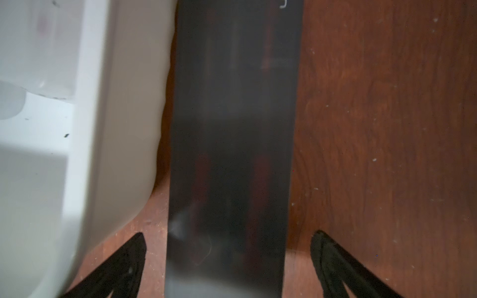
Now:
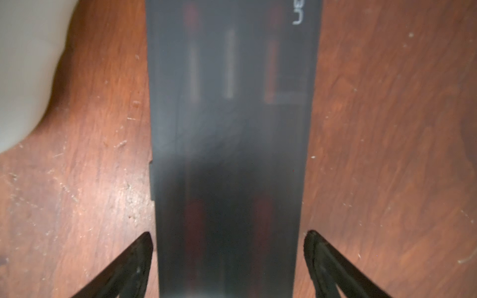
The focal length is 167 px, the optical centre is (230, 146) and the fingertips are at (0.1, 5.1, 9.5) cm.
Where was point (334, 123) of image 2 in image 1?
[384, 122]
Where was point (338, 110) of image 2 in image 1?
[384, 109]
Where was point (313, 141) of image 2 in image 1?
[369, 145]
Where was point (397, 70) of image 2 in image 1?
[435, 53]
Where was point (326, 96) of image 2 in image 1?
[366, 101]
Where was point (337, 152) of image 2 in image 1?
[400, 147]
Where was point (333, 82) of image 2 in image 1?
[368, 88]
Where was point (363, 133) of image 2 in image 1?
[423, 122]
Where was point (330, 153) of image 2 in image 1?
[392, 151]
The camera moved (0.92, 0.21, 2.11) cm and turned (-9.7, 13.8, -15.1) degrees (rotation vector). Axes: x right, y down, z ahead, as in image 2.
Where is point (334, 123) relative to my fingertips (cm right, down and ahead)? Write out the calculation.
Same point in image 1: (384, 122)
Lens distortion: small
Without the rotation = (384, 122) rotated by (9.7, -13.8, 15.1) degrees = (328, 130)
Disparity in y = 130 − 123 = 7 px, too small to triangulate
Depth ≈ 9.7 cm
Right of the camera = (x − centre x) × depth ÷ focal length = (334 − 230) × 9.7 ÷ 167 = 6.0 cm
Down from the camera = (y − centre y) × depth ÷ focal length = (123 − 146) × 9.7 ÷ 167 = -1.3 cm
From the fingertips = (right, down, depth) − fingertips = (6.0, -1.3, 9.7) − (0.1, 5.1, 9.5) = (5.9, -6.4, 0.2) cm
If I closed now, would that point be between the fingertips? no
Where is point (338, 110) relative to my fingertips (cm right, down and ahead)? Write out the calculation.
Same point in image 1: (384, 109)
Lens distortion: small
Without the rotation = (384, 109) rotated by (9.7, -13.8, 15.1) degrees = (332, 119)
Disparity in y = 119 − 110 = 9 px, too small to triangulate
Depth ≈ 9.6 cm
Right of the camera ≈ 6.3 cm
Down from the camera ≈ -1.9 cm
From the fingertips = (right, down, depth) − fingertips = (6.3, -1.9, 9.6) − (0.1, 5.1, 9.5) = (6.2, -7.0, 0.1) cm
If I closed now, would that point be between the fingertips? no
